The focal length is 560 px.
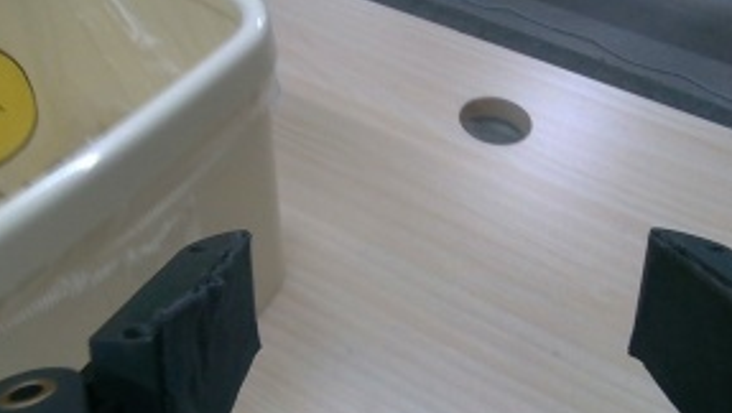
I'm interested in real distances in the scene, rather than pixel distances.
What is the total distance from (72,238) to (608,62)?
5.295ft

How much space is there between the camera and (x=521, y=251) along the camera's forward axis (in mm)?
307

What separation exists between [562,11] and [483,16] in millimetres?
256

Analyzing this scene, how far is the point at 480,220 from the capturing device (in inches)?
12.62

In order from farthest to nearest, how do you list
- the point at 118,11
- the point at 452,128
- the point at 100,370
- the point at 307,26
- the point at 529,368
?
1. the point at 307,26
2. the point at 452,128
3. the point at 529,368
4. the point at 118,11
5. the point at 100,370

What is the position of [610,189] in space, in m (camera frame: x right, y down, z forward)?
(0.153, -0.010, 0.339)

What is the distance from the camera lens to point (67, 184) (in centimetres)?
13.9

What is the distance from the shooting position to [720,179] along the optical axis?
0.346 m

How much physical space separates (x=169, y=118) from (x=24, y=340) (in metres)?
0.070

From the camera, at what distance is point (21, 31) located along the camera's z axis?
26.4 cm

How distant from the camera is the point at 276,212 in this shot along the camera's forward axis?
0.250m

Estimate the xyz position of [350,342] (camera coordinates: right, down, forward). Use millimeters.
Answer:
(-7, 67, 270)

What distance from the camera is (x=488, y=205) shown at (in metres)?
0.328

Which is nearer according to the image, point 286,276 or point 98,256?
point 98,256

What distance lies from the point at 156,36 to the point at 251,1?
70 millimetres

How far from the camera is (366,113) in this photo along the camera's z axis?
1.243 ft

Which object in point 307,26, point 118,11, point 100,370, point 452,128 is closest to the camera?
point 100,370

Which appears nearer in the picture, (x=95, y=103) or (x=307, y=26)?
(x=95, y=103)

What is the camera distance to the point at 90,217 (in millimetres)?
147

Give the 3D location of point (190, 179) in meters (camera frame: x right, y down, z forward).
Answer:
(-0.054, -0.008, 0.175)

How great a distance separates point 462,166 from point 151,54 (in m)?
0.189

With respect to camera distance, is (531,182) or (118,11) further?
(531,182)
